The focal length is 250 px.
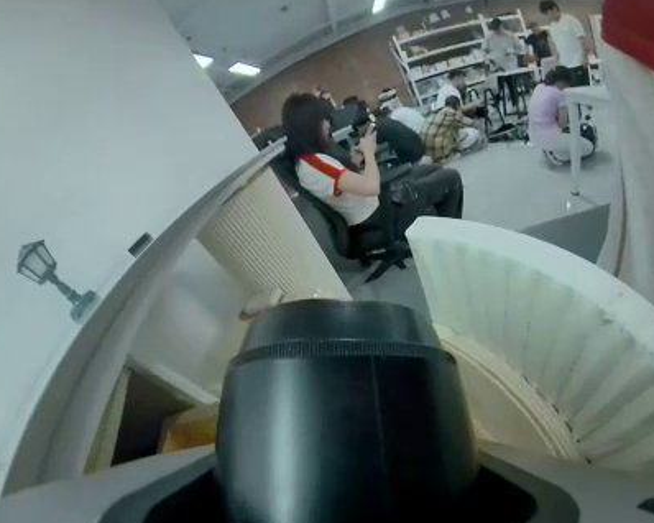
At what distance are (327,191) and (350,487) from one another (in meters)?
1.146

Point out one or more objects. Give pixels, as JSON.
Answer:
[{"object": "ribbed white pedestal", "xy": [569, 346]}]

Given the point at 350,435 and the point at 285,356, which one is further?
the point at 285,356

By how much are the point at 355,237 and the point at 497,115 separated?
11.156 ft

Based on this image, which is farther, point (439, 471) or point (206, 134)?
point (206, 134)

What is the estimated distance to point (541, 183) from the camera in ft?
5.361

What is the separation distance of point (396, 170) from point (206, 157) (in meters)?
1.004

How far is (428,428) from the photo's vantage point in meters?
0.072

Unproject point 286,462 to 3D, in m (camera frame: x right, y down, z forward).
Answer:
(-0.015, 0.065, 0.064)

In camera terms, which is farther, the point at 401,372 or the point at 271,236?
the point at 271,236

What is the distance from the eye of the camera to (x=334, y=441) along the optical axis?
6.6cm

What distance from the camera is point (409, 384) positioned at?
8.1 cm

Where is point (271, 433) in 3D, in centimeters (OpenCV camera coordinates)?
(-2.0, 5.9, 7.2)

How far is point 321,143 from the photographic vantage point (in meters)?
1.158

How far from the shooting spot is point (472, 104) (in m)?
2.921

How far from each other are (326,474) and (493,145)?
11.870ft

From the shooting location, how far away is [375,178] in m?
1.066

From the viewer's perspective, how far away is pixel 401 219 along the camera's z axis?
1302 mm
